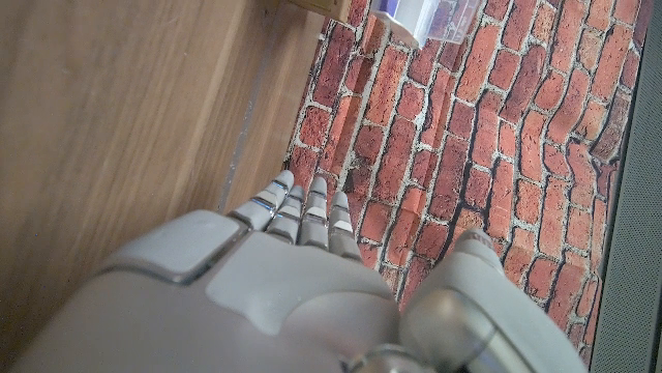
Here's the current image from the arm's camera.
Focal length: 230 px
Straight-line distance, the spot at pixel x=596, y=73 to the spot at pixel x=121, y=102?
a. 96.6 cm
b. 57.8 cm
a
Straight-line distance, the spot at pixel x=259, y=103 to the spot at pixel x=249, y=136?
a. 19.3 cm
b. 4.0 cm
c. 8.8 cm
b
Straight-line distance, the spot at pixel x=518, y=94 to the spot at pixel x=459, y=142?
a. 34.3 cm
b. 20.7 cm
b
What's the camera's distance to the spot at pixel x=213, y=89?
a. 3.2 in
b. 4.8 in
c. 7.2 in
c
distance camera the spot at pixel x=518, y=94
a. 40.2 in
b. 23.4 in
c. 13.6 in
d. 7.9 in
b
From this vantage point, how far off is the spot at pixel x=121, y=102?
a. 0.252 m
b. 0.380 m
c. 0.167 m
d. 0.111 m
d
